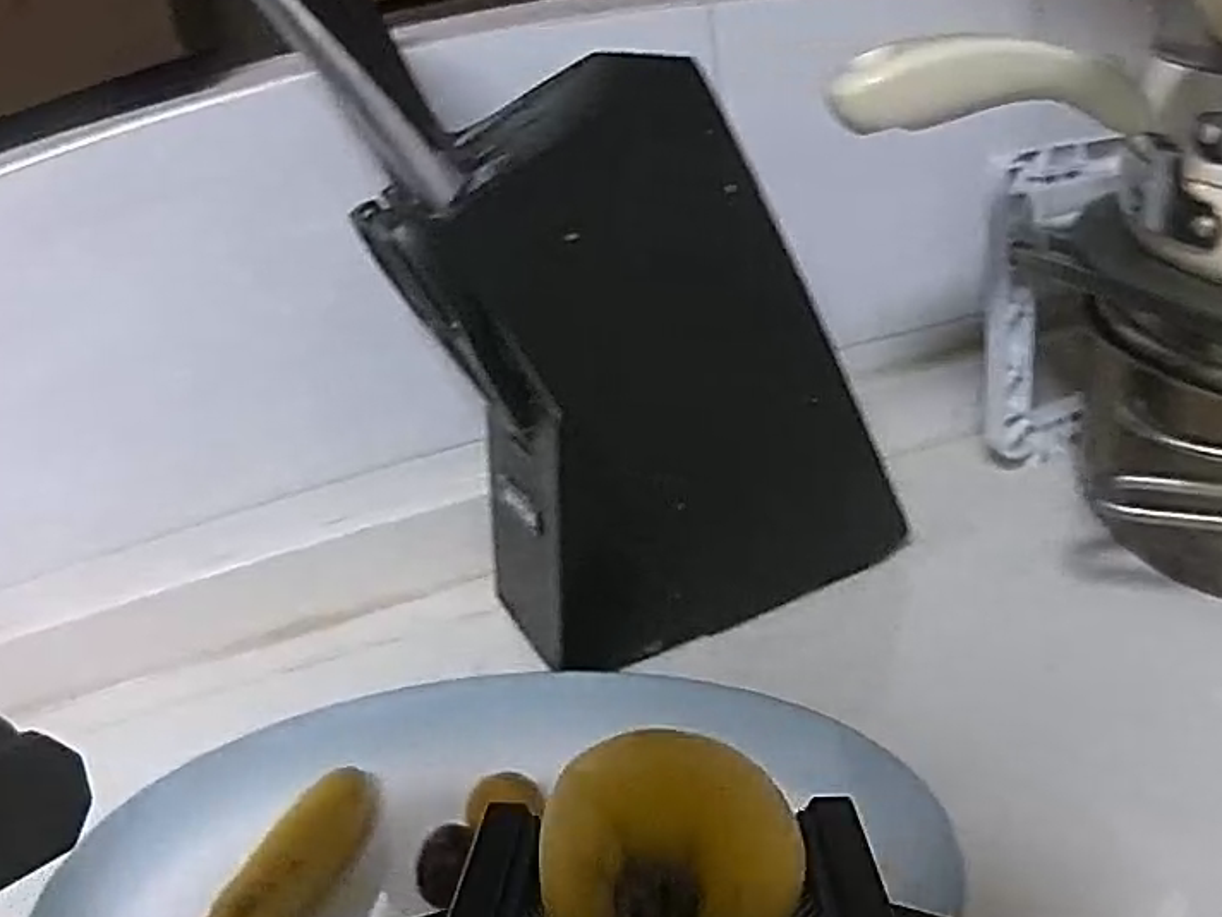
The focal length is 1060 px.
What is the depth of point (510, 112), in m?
0.374
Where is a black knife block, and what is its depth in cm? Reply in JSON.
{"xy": [682, 466], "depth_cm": 39.6}
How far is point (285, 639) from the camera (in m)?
0.480
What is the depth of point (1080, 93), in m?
0.324
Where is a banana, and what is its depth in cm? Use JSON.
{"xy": [320, 830], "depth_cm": 33.6}
